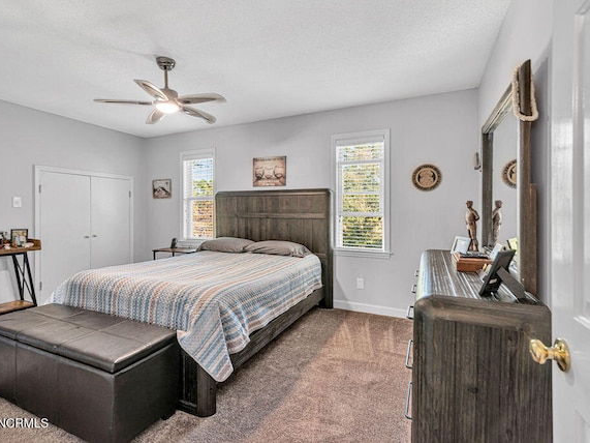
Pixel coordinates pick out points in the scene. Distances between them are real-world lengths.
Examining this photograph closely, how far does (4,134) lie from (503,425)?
5.19m

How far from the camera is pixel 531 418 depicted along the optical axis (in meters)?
1.12

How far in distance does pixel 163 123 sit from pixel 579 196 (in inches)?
194

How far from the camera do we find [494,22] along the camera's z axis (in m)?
2.25

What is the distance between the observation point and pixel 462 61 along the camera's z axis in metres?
2.84

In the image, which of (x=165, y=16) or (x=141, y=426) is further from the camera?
(x=165, y=16)

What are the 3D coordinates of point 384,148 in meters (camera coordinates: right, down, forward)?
(1.08, -0.88, 3.84)

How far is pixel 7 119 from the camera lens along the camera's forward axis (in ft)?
12.0

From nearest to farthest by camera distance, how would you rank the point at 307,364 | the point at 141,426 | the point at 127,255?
the point at 141,426, the point at 307,364, the point at 127,255

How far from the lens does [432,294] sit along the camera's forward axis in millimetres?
1318

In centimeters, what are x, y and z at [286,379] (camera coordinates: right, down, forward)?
(-7, 120, 239)

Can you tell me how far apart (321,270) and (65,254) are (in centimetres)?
359

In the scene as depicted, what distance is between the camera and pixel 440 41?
2501 mm

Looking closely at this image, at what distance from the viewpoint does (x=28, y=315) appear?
2.19 metres

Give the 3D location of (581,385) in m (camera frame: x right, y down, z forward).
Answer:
(0.57, 0.33, 0.65)

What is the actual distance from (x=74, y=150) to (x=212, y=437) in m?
4.39

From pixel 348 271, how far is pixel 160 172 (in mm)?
3627

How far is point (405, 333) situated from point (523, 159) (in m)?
2.34

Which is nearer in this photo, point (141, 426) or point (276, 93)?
point (141, 426)

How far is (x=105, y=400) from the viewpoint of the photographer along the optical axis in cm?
159

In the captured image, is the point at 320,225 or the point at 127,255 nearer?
the point at 320,225

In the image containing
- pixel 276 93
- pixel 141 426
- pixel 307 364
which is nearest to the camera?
pixel 141 426

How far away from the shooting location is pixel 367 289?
3972 mm
